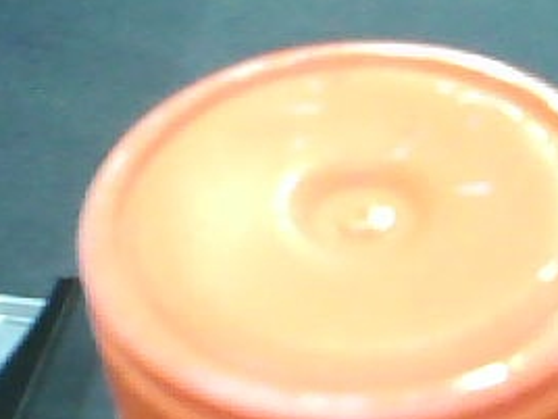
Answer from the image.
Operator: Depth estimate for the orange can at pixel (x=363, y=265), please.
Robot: 8.4 cm
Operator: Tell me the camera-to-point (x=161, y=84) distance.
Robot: 72.8 cm
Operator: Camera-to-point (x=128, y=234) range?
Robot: 8.8 cm
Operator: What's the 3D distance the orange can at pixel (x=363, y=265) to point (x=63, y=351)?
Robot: 3.3 cm
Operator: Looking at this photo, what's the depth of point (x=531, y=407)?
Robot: 7.7 cm
